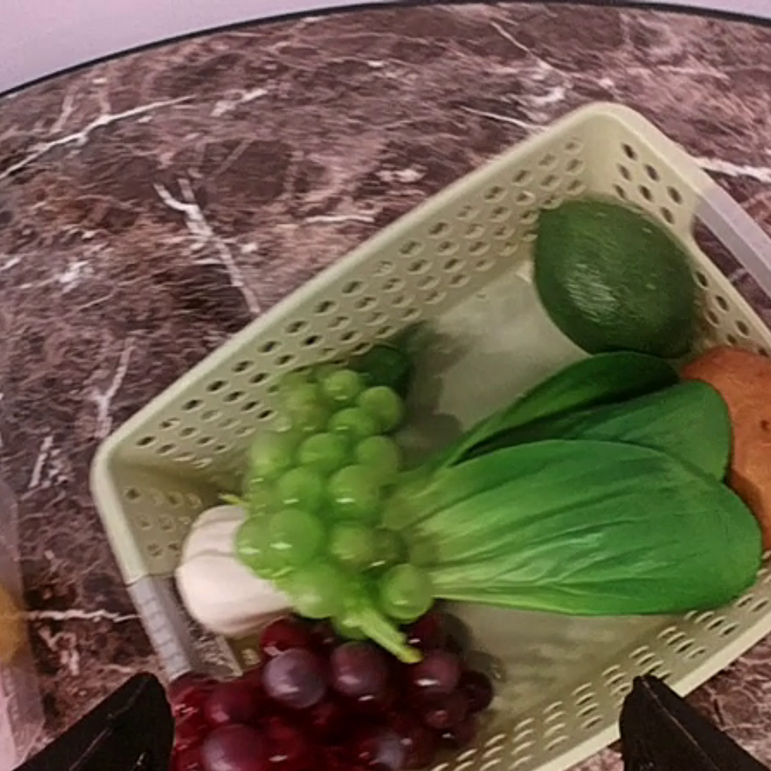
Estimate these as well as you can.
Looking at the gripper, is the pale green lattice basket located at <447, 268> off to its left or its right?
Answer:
right
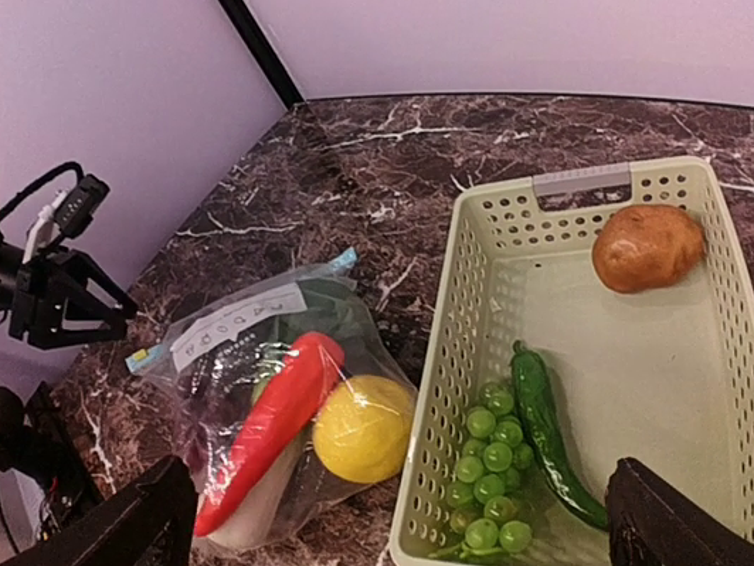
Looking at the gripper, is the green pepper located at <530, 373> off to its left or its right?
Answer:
right
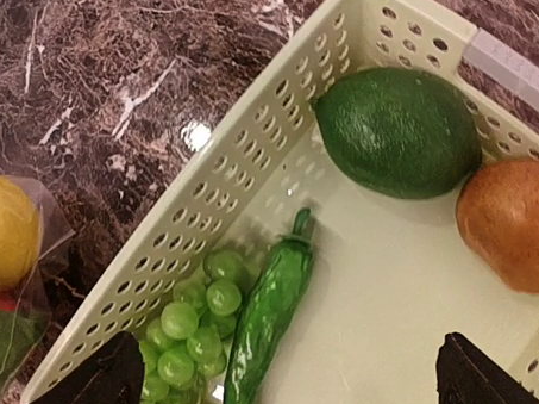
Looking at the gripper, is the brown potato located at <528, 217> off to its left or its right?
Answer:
right
